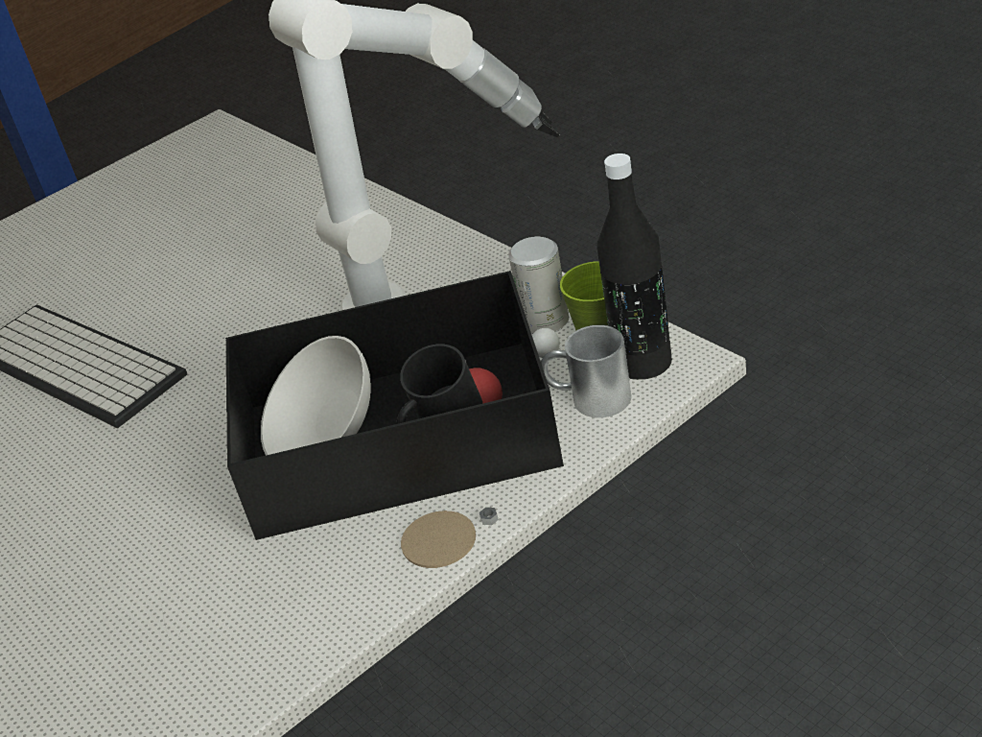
The coaster located at [438, 539] to the bottle located at [633, 276], how far in m? A rough figure will do. Digits only. Answer: 0.4
How much distance separates the camera from the bottle located at [633, 276] in m? A rough figure will do. Digits only. Answer: 1.6
How far is the mug located at [595, 378] from where the picture was taken in m? A rough figure will do. Digits only. Answer: 1.7
Which of the spot at [494, 38] and the coaster located at [438, 539] is at the front, depth-wise? Answer: coaster located at [438, 539]
Is the spot at [115, 730] farther from the camera than the can located at [539, 282], or is it the other way around? Answer: can located at [539, 282]
I'd like the distance from the camera to the spot at [327, 2]. (Unit: m) A rough figure will do. Digits only. Answer: 1.6
closest to cam between the spot at [417, 280] and the spot at [564, 253]? Answer: spot at [417, 280]
